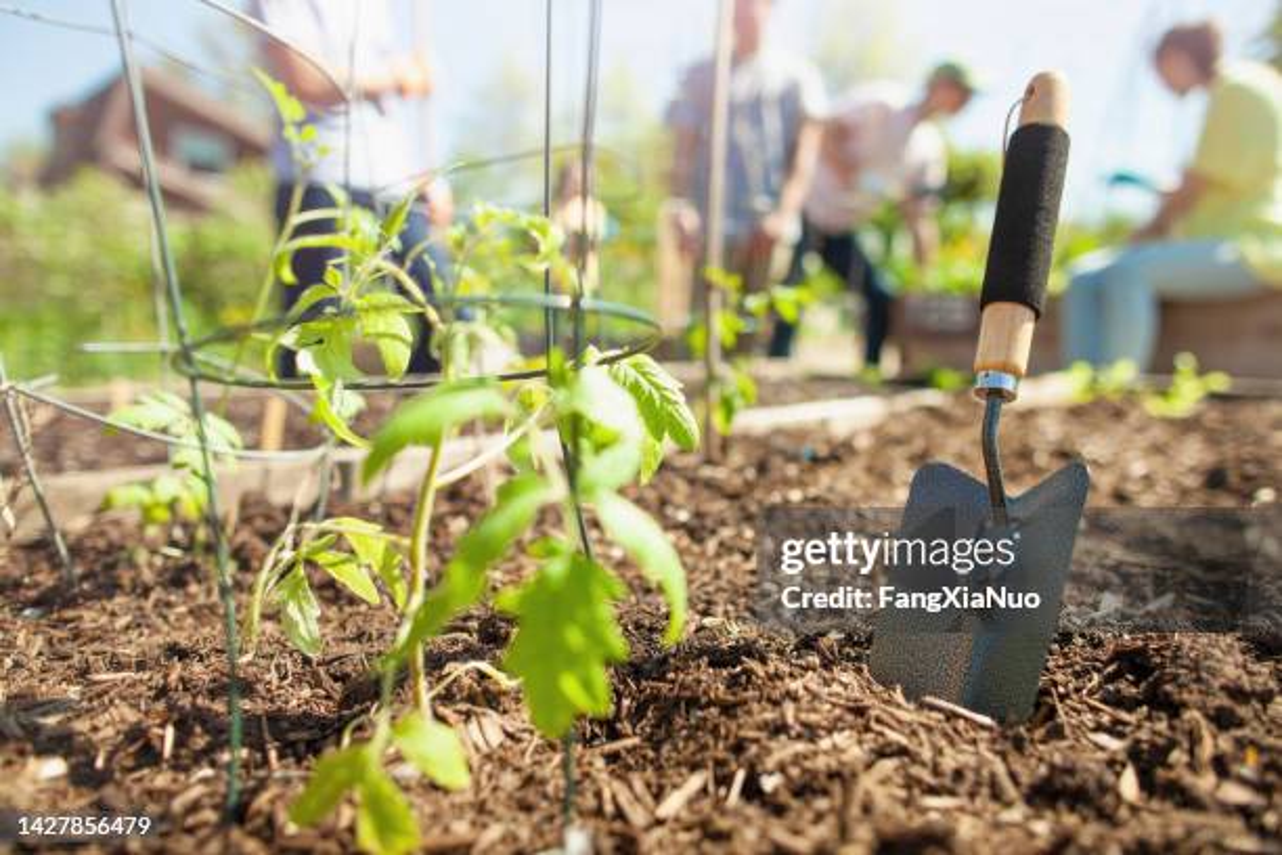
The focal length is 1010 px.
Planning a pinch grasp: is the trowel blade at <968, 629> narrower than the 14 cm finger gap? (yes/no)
Yes

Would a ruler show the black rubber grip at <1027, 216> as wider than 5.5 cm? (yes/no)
No

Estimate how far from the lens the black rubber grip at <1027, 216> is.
42.2 cm

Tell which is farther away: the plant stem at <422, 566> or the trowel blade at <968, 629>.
The trowel blade

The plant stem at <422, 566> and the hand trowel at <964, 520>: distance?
23.6 cm

